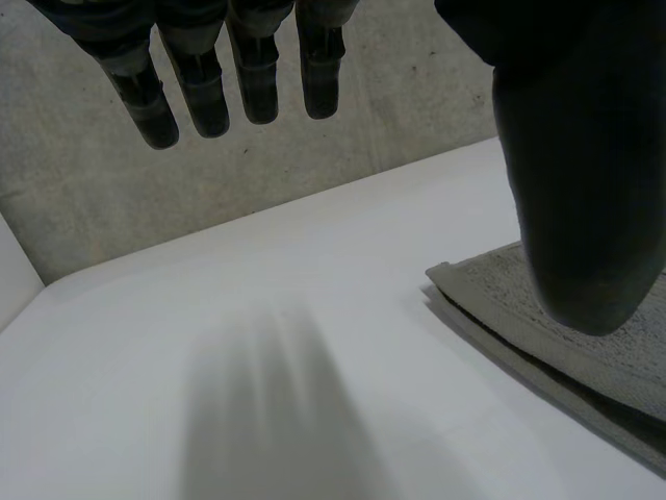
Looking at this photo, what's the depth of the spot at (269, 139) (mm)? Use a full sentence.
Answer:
The depth of the spot at (269, 139) is 646 mm.
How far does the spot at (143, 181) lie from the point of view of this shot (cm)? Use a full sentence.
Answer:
Measured from the camera, the spot at (143, 181) is 61.4 cm away.
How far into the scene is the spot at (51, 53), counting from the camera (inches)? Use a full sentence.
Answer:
The depth of the spot at (51, 53) is 21.1 in.
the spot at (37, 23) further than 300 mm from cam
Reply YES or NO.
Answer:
YES
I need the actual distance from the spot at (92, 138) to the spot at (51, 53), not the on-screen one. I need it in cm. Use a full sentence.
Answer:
The actual distance between the spot at (92, 138) and the spot at (51, 53) is close to 11.2 cm.
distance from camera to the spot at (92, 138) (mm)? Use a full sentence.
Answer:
From where the picture was taken, the spot at (92, 138) is about 578 mm away.
